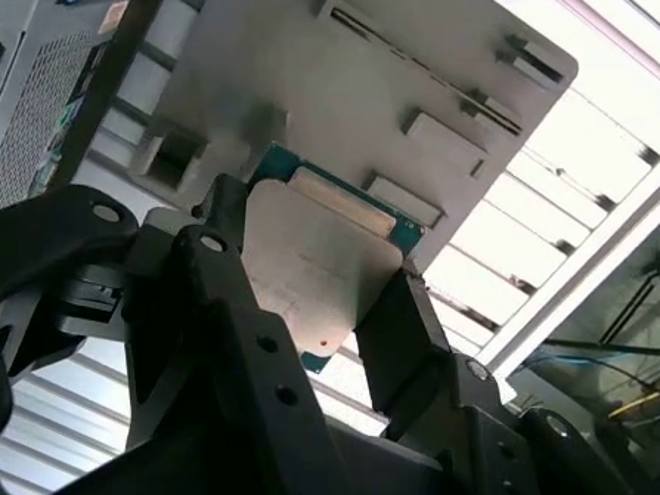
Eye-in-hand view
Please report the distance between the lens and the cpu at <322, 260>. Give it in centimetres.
Depth: 14.6 centimetres.

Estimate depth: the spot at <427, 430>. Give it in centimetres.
Depth: 10.9 centimetres.

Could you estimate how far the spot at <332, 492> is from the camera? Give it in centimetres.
Approximately 6.5 centimetres.

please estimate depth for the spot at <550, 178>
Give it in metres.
Roughly 0.414 metres.

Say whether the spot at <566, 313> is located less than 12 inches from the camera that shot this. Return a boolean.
false

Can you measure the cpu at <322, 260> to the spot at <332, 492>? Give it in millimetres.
Looks like 84 millimetres.

